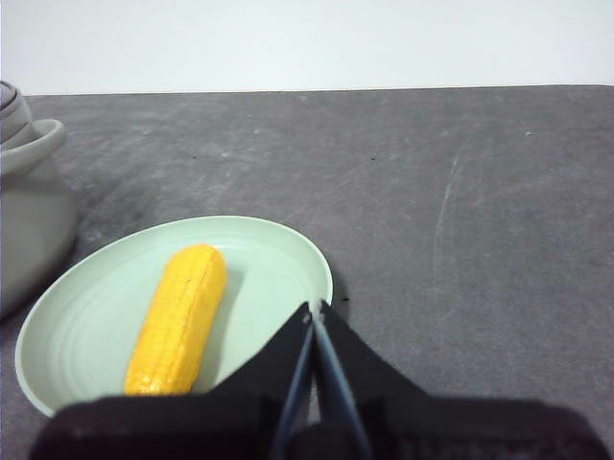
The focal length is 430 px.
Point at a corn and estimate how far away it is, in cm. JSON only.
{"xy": [165, 361], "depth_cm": 23.1}
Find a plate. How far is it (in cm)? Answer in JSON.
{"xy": [80, 331], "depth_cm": 29.8}
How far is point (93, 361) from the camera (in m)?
0.276
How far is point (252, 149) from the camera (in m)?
0.559
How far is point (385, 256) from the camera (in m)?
0.353
